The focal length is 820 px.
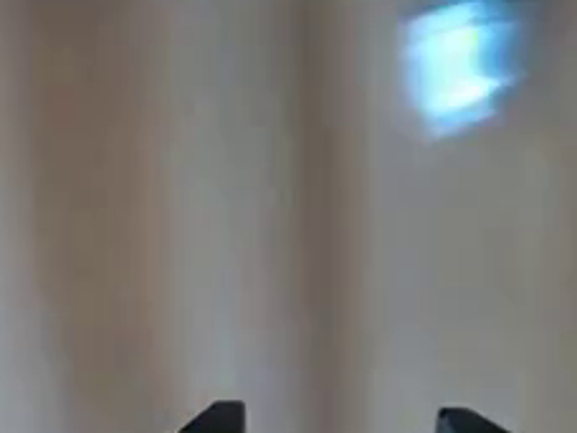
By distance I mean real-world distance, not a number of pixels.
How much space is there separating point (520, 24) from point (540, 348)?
79 millimetres

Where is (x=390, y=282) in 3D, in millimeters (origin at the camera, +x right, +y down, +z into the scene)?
(26, 17, 207)

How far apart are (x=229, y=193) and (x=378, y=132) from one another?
4.0 cm

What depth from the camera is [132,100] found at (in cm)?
21.0

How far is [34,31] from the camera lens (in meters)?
0.21

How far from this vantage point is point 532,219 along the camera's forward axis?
0.665 feet

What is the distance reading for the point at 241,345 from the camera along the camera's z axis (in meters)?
0.21

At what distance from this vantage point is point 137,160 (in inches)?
8.31

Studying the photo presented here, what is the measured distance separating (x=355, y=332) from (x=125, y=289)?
0.06 m

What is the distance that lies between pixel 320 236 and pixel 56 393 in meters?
0.08

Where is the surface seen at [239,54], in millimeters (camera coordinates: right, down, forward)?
(-12, -39, 207)

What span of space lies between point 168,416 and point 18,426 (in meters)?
0.04

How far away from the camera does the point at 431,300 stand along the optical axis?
0.677 feet

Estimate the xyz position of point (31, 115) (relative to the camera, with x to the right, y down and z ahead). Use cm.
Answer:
(-6.6, -2.5, 21.3)

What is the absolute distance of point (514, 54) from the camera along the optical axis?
0.20 m

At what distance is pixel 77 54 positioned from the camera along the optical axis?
21.1cm

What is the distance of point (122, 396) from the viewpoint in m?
0.22
